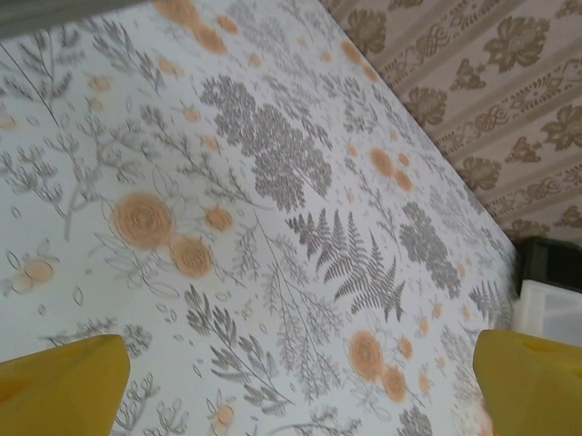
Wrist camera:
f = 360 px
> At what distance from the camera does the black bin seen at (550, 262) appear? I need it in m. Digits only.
0.562
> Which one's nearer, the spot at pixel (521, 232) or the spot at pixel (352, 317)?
spot at pixel (352, 317)
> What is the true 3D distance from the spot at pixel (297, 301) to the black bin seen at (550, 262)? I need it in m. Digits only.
0.491
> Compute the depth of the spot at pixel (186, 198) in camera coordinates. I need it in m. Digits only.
0.263
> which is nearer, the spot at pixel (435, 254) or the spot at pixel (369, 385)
spot at pixel (369, 385)
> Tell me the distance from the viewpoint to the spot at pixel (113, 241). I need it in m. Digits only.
0.221
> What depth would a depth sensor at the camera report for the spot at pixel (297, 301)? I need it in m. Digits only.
0.290
